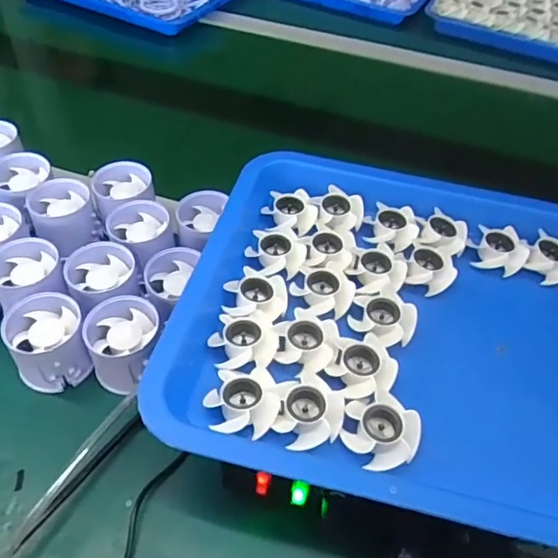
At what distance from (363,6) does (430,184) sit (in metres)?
0.577

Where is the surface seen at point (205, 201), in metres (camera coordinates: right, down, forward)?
(-0.065, -0.069, 0.470)

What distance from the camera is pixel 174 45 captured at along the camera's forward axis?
31.89 inches

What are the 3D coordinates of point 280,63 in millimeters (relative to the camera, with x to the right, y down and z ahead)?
(3, -417, 1017)

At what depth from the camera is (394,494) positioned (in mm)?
266

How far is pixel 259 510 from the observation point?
13.80 inches

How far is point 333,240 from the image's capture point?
15.60 inches

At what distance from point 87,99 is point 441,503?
108.1 cm

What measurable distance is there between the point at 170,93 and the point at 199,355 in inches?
35.49

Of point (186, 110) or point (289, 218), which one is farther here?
point (186, 110)

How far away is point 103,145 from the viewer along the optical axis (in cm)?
115.4

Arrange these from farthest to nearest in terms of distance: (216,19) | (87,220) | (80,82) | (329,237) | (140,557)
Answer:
1. (80,82)
2. (216,19)
3. (87,220)
4. (329,237)
5. (140,557)

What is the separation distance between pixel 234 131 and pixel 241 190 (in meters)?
0.768

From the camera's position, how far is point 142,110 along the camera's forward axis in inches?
44.33

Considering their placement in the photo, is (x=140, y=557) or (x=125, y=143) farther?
(x=125, y=143)

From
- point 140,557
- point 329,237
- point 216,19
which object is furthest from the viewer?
point 216,19

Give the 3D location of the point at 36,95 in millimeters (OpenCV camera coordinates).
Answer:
(-492, -373, 1080)

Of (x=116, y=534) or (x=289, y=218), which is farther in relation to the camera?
(x=289, y=218)

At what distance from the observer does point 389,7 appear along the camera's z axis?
2.784ft

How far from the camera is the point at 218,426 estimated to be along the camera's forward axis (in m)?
0.306

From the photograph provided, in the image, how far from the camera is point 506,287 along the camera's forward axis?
40.1cm

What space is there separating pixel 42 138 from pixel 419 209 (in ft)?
3.119

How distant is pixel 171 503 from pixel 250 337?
0.121m
